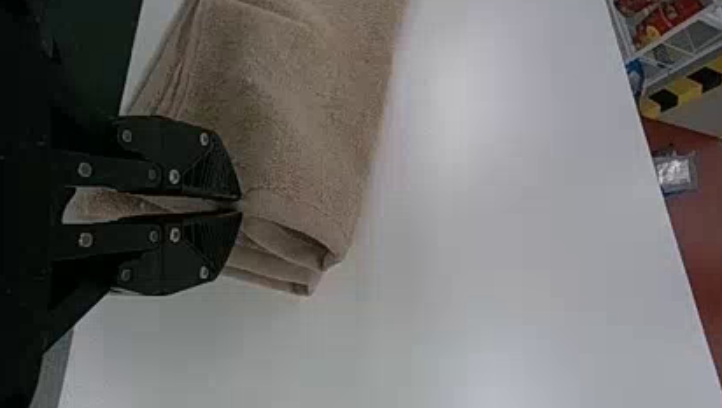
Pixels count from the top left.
Depth to point (572, 226), please. Round it. Reply in plain English.
Answer: It's about 0.40 metres away.
camera to point (388, 165) distance pls
Round it. Reply in plain English.
Answer: The depth is 0.33 metres.
Guess how far point (456, 23) is from the lens. Round it. Reply in plain English.
Answer: 0.43 metres, roughly.
What's the camera's distance to point (367, 277)? Round it. Reply in plain English.
Answer: 0.29 metres, roughly.
How far does the camera sit from point (393, 158)? Round it. Reply in plain English.
Answer: Maybe 0.34 metres.
Straight-line distance, point (572, 226) to point (393, 158)? Round it. Reply in plain English.
Answer: The distance is about 0.21 metres.
Give me the range from the camera to point (421, 102). Round it. Reply in plain English.
Answer: I'd estimate 0.37 metres.
Depth of point (542, 363) from the viewer? Round it. Reply in plain English.
Answer: It's about 0.33 metres away.
